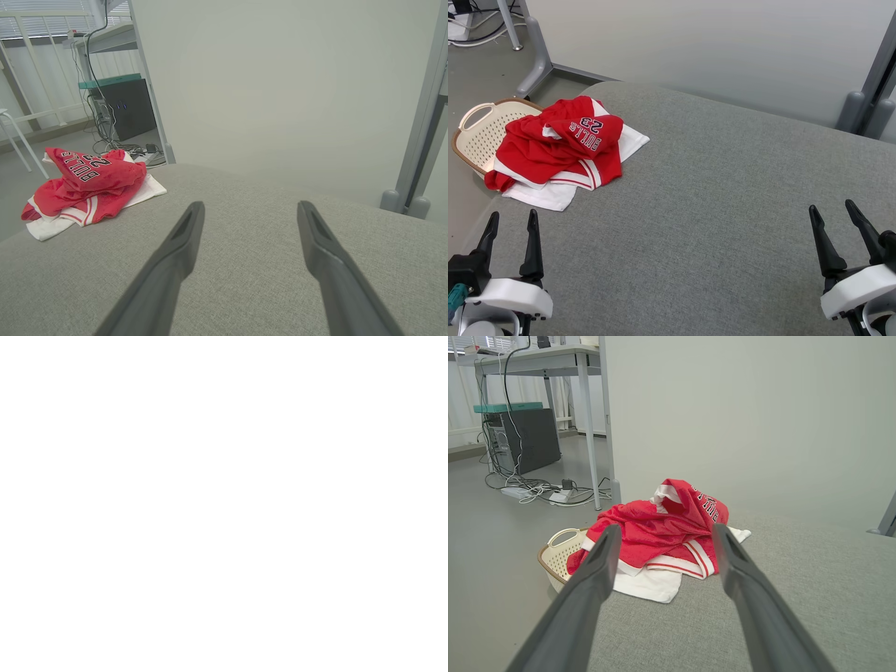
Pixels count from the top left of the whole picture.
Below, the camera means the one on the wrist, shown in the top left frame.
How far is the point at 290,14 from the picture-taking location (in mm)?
597

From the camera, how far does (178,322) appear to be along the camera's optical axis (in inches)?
8.31

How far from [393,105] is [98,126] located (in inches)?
84.19

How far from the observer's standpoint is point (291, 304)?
207 mm

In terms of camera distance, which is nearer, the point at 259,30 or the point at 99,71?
the point at 259,30

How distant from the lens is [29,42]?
7.740 ft

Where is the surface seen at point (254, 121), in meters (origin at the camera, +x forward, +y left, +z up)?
(0.801, -0.106, 0.157)

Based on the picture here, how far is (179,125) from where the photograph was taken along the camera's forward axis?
1.08m

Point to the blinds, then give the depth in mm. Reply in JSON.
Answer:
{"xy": [7, 28], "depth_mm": 2257}

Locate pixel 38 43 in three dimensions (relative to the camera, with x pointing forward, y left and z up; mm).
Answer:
(2452, 1809, 1214)

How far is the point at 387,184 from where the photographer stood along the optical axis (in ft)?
1.92

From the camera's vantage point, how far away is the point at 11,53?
7.667 feet

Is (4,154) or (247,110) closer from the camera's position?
(247,110)

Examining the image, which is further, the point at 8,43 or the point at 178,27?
the point at 8,43

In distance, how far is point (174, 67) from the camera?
94.6 centimetres

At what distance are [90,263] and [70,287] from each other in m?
0.04

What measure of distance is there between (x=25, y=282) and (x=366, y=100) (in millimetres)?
731

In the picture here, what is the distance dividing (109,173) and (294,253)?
32.8cm
